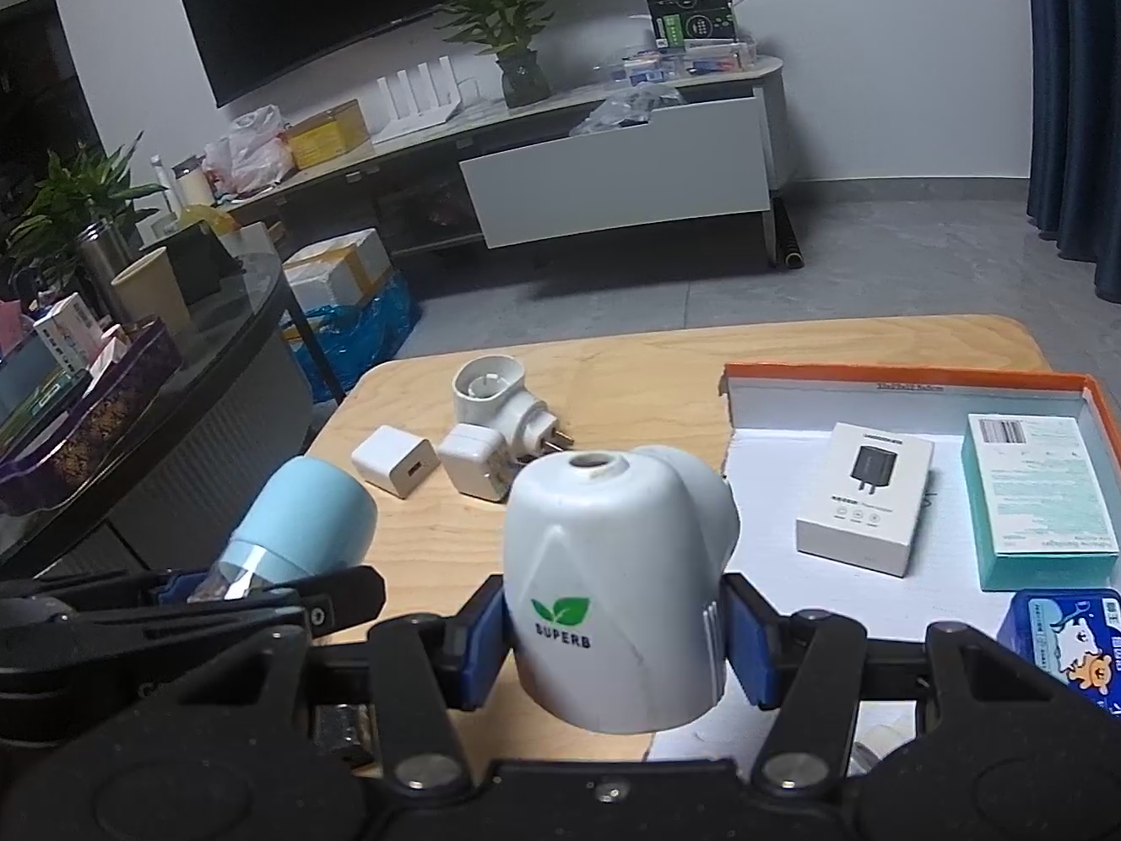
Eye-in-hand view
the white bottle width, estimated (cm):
4.1
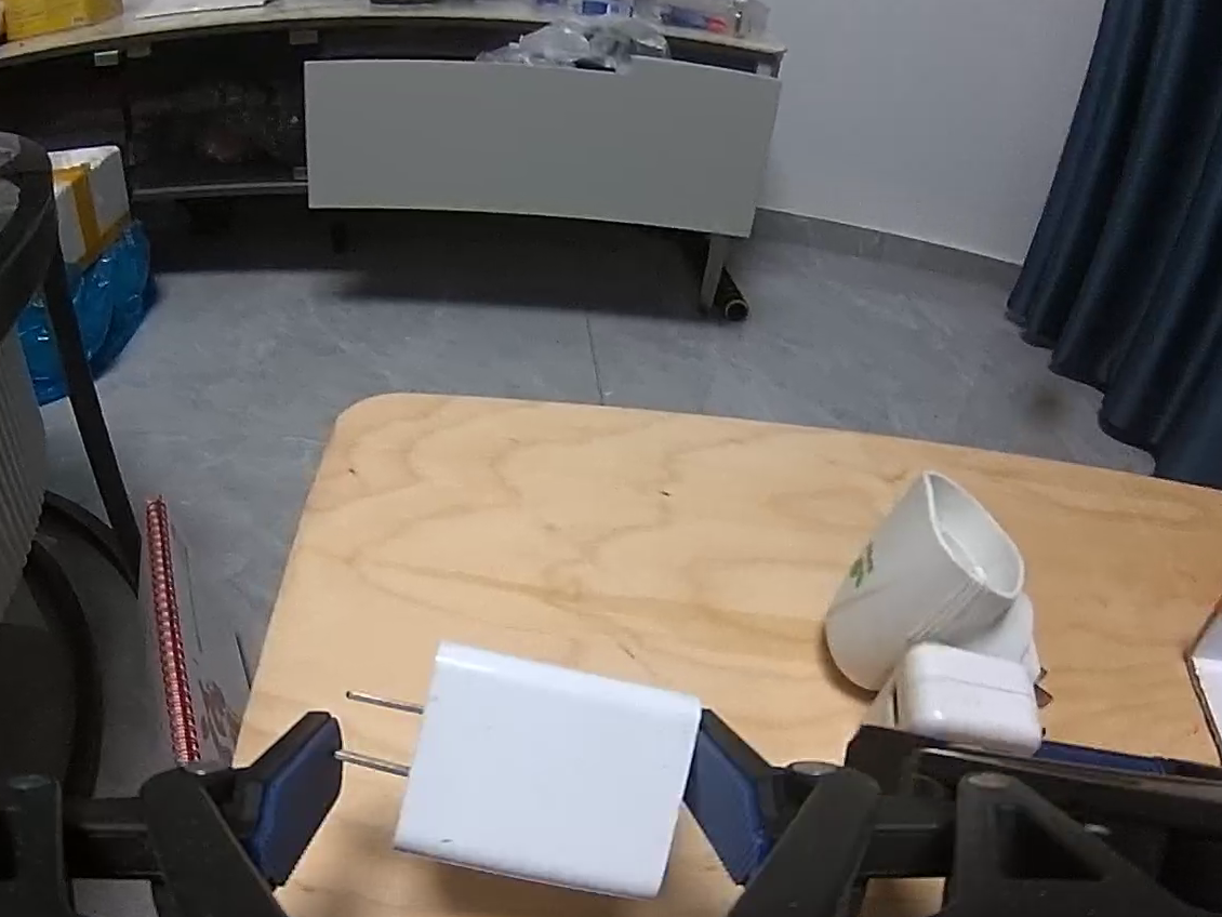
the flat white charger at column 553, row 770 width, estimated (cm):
4.8
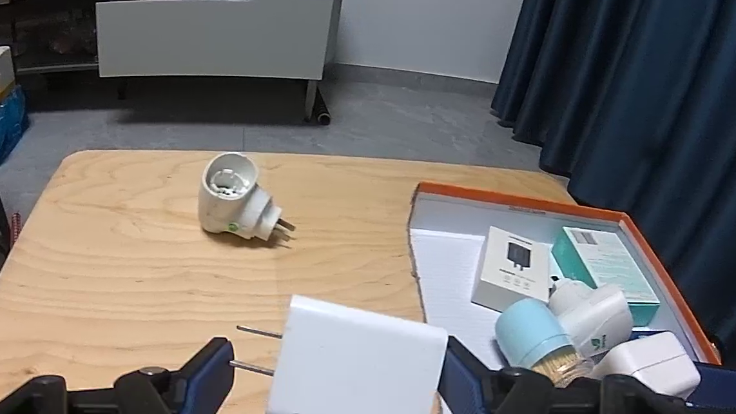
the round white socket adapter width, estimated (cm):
6.0
